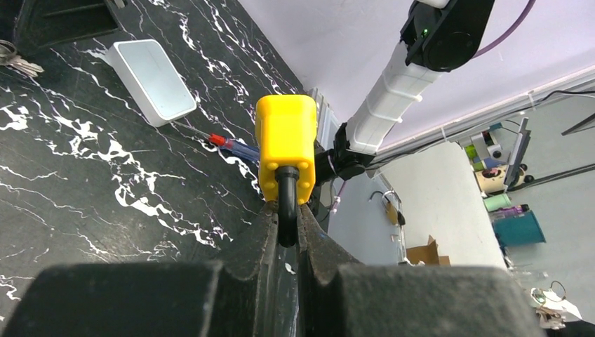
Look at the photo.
The scene depth at the spot at x=155, y=171 is 35.7 cm.
The spot at x=281, y=173 has a depth from the camera of 12.7 cm.
The spot at x=146, y=225 lies at roughly 32.7 cm from the camera.
